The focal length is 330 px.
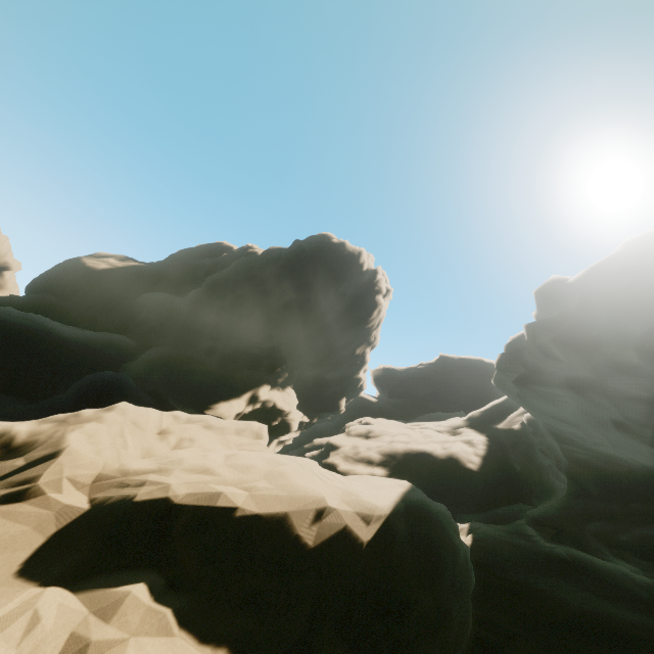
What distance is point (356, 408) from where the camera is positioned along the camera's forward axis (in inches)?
2130

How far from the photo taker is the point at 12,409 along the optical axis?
59.8 feet

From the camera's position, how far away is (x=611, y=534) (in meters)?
11.7

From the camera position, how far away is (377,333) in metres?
45.2

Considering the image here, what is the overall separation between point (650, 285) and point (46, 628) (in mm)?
10857

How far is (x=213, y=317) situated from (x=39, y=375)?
14171mm

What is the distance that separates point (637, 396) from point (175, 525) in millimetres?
10862

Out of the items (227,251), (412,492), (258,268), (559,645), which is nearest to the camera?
(412,492)

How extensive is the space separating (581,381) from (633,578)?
1132cm

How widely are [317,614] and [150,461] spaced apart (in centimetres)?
376

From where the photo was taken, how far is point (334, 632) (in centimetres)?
406

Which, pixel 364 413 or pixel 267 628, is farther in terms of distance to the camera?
pixel 364 413

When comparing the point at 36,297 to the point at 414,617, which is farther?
the point at 36,297

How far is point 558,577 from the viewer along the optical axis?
15.2 meters

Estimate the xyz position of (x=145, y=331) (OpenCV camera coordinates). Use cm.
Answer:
(-1848, 47, 3331)

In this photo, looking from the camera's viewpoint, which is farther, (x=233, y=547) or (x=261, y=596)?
(x=233, y=547)

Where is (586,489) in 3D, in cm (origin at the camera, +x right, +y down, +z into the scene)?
(1216, 765, 1534)

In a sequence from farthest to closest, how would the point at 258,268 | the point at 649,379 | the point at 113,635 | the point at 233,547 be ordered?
1. the point at 258,268
2. the point at 649,379
3. the point at 233,547
4. the point at 113,635

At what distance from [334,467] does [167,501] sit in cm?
2386

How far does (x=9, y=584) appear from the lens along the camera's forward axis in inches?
145

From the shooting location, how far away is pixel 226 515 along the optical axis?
4.73 meters

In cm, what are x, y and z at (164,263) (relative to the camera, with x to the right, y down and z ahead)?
(-2330, -913, 4675)

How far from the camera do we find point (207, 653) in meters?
3.52
